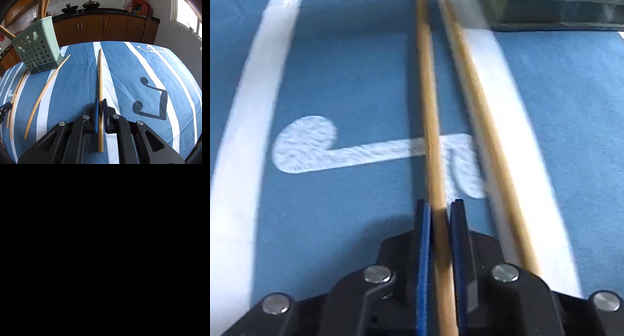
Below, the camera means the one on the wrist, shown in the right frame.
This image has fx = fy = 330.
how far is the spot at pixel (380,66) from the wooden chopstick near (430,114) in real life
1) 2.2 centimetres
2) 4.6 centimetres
2
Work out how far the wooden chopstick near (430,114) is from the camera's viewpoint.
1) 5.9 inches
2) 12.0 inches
1
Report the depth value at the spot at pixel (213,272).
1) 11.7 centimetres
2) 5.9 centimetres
1
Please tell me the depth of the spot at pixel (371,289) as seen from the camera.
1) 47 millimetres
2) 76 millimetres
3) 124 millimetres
2
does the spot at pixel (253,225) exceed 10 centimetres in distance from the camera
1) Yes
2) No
1
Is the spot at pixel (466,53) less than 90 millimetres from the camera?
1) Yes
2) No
2
